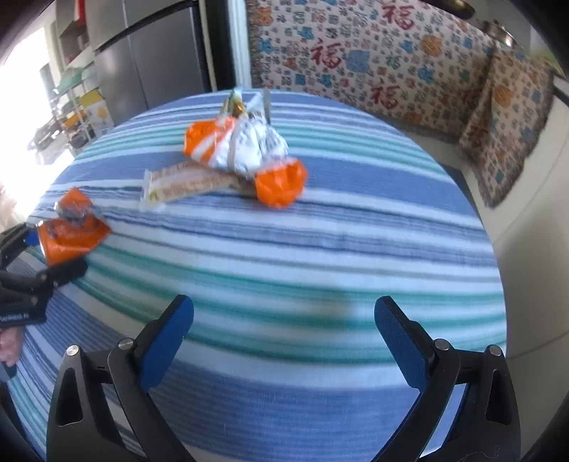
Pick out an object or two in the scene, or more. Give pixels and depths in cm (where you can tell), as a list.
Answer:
- long beige wrapper [189,184]: 16.5 cm
- orange-and-white bag [241,149]: 14.1 cm
- patterned throw [373,52]

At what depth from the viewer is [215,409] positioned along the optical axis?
86 millimetres

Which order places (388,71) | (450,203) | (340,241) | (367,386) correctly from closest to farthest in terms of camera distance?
(367,386) → (340,241) → (450,203) → (388,71)

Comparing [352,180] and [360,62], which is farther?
[360,62]

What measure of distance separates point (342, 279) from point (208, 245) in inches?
3.62

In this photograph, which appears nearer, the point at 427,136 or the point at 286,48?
the point at 286,48

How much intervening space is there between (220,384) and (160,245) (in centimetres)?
10.6

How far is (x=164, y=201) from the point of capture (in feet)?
0.550

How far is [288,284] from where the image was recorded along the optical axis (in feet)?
0.428

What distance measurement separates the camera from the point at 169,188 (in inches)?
6.42

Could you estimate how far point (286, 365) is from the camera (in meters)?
0.103

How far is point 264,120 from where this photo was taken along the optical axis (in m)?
0.168

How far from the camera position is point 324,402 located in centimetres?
9.0

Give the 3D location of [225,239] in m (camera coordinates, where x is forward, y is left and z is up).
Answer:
(0.149, 0.039, -0.002)

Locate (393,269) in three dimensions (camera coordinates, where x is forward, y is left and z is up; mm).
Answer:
(135, -75, -23)

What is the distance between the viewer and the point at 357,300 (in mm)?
124

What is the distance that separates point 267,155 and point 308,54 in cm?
73.5

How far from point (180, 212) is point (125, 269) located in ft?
0.214
